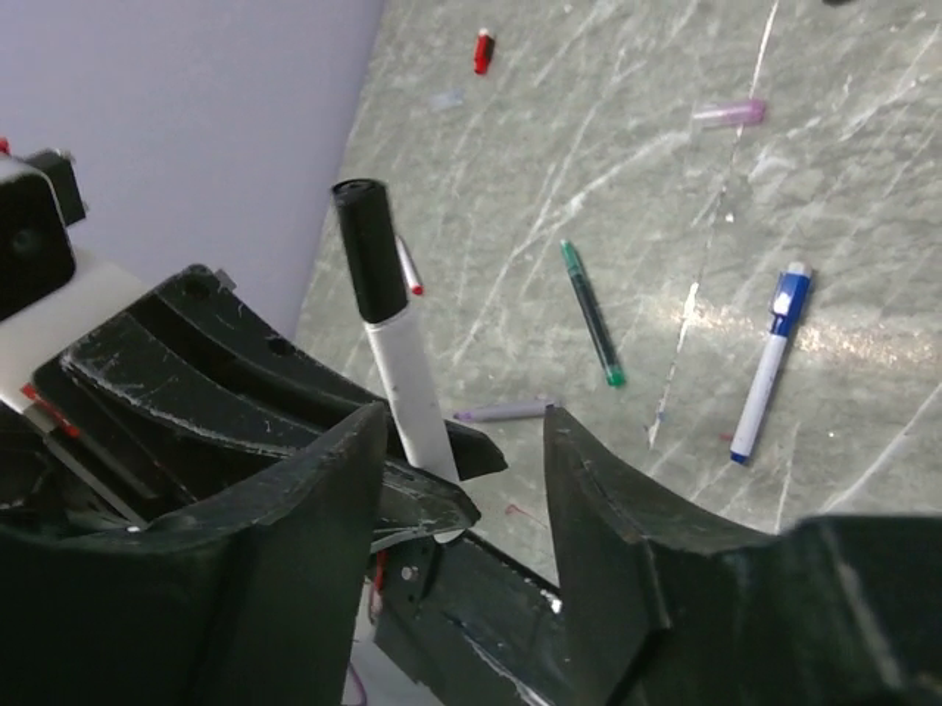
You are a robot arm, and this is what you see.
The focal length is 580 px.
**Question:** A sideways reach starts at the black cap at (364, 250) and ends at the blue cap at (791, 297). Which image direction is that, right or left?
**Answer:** Right

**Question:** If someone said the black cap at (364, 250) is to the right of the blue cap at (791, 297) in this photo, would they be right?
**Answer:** No

